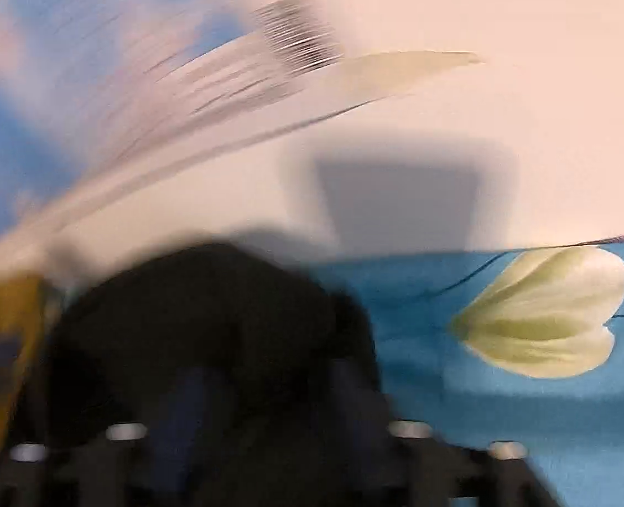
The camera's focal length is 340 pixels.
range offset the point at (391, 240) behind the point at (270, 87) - 6 cm
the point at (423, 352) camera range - 22 cm
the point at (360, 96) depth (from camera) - 12 cm
